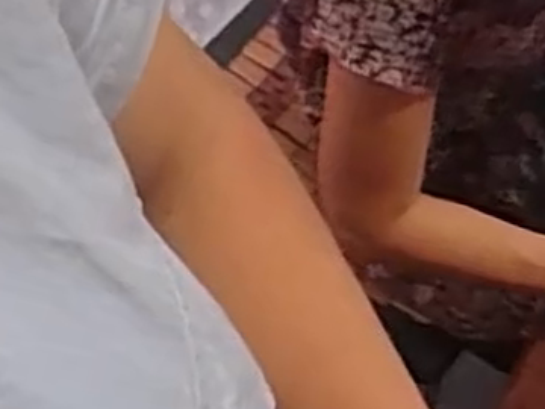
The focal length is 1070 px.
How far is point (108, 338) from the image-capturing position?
22.3cm

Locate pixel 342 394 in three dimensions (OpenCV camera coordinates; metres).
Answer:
(0.028, 0.075, 0.420)

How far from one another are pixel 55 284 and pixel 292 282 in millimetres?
205

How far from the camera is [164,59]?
390 mm

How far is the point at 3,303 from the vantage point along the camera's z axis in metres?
0.201

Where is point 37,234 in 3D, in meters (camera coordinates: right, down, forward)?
(-0.046, 0.006, 0.213)

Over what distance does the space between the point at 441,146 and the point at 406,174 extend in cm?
22.2

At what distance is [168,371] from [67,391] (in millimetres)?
34

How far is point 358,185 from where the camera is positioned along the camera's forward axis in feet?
2.459

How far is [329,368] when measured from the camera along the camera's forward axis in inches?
16.48

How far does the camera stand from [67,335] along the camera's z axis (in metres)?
0.213

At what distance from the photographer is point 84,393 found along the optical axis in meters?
0.213

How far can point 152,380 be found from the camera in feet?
0.762

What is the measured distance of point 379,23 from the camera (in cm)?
63.3

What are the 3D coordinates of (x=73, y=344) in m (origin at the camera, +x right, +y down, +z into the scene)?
(-0.039, 0.028, 0.213)
